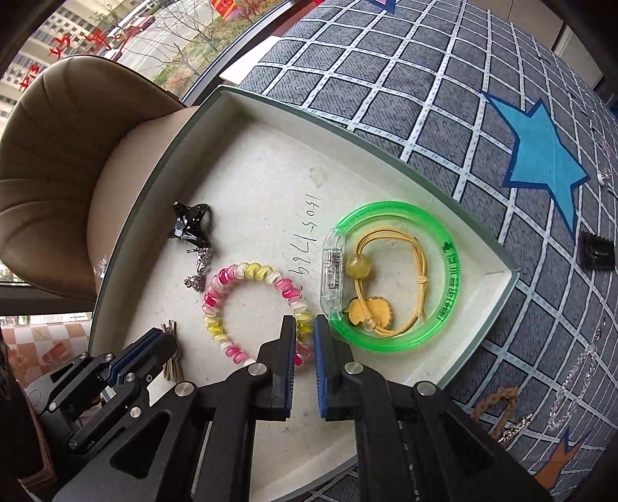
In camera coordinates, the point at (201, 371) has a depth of 149 millimetres.
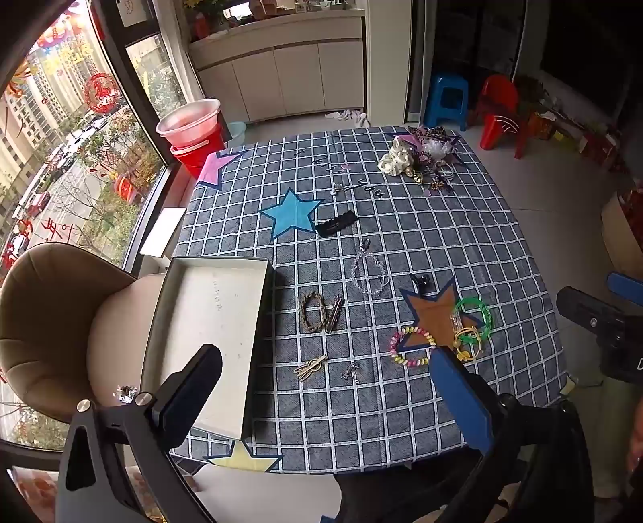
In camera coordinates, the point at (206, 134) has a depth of 1110 millimetres.
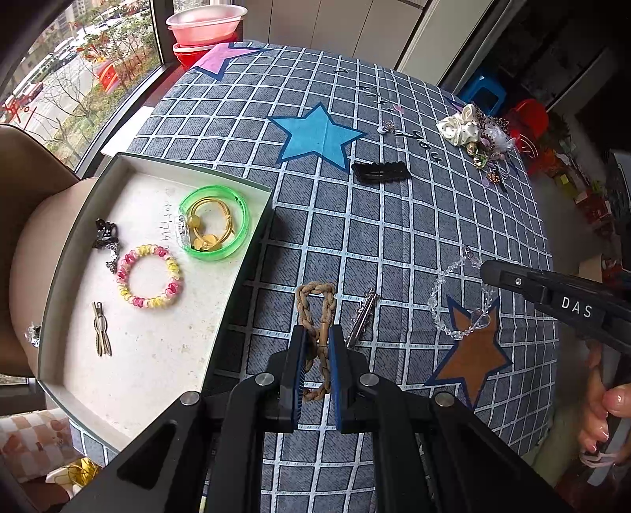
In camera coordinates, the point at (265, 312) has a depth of 216 millimetres.
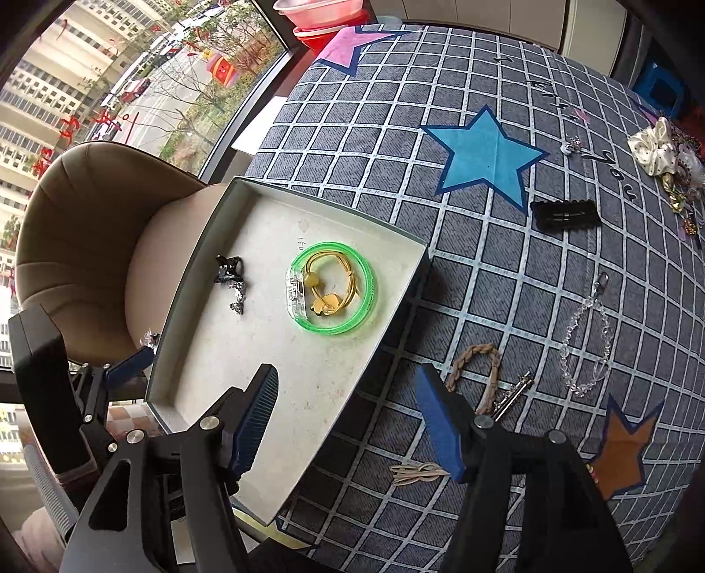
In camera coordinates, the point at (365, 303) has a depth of 211 millimetres.
